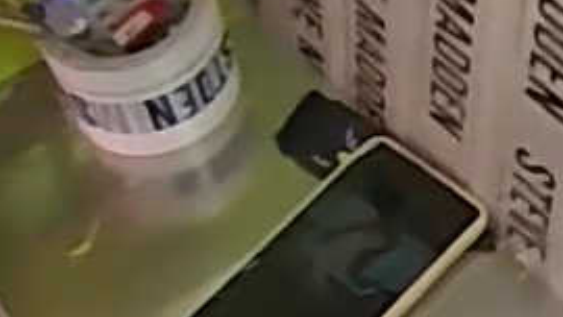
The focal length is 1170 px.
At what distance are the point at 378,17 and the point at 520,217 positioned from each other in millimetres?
125

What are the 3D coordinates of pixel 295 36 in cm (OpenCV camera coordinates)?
(0.8, -7.1, 68.6)

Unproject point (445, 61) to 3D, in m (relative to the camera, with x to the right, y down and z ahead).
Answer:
(0.078, -0.046, 0.558)

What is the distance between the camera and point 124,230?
0.908 metres

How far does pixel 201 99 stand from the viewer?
25.52 inches

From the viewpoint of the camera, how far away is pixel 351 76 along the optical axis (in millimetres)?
647

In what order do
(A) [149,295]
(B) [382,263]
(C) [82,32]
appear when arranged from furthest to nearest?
(A) [149,295], (C) [82,32], (B) [382,263]

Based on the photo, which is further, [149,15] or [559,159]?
[149,15]

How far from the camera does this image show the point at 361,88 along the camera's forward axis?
644 mm

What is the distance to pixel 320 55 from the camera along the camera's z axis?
26.70 inches

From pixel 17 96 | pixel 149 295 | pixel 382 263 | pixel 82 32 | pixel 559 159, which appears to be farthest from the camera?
pixel 149 295

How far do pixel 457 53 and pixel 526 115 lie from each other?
0.161ft

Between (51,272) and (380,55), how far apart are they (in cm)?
40.7

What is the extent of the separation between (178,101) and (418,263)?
0.164 m

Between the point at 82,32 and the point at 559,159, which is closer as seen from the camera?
the point at 559,159

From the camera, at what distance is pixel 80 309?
0.926 meters

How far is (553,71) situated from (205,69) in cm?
21.9

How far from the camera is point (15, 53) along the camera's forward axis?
0.709 metres

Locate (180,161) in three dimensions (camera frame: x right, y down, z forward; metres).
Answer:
(-0.057, 0.002, 0.676)

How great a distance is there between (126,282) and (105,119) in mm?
294

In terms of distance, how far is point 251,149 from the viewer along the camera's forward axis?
703mm

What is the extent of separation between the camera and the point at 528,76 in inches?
19.60

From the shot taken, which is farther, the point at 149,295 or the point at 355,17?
the point at 149,295
